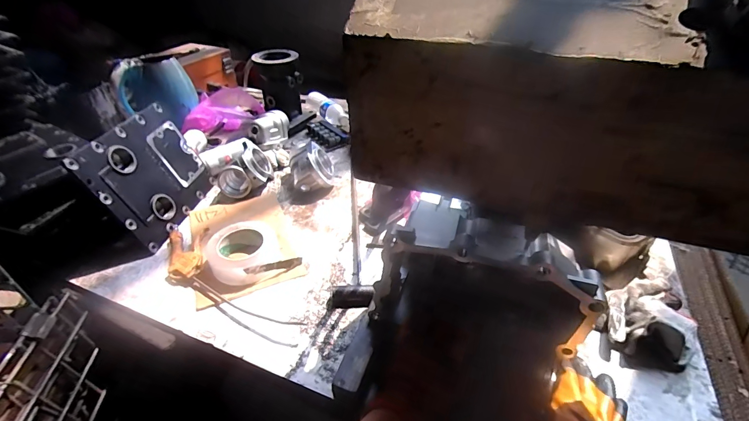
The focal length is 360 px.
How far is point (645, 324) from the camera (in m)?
0.511
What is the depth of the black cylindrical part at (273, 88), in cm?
104.1
